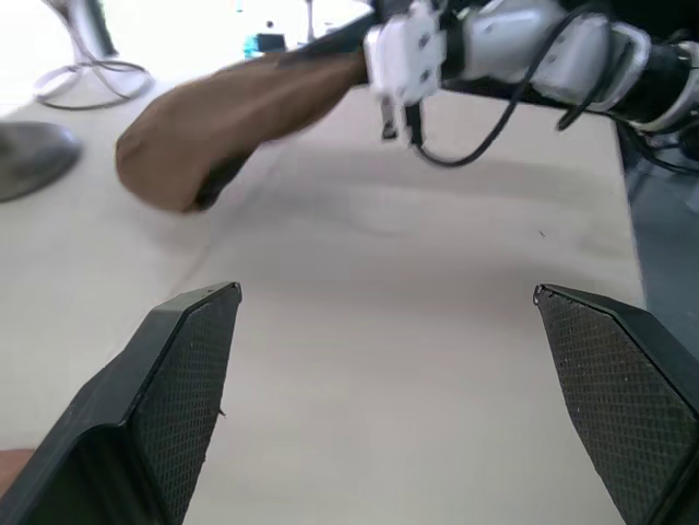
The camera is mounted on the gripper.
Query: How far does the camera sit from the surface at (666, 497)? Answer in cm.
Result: 6.3cm.
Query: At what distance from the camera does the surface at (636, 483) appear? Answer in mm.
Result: 67mm.
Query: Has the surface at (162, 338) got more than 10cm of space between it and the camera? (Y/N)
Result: N.
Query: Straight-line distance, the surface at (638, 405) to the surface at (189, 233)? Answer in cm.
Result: 41.4cm.
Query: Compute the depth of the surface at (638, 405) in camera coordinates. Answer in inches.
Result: 2.6in.
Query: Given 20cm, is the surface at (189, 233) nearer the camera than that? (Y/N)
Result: N.
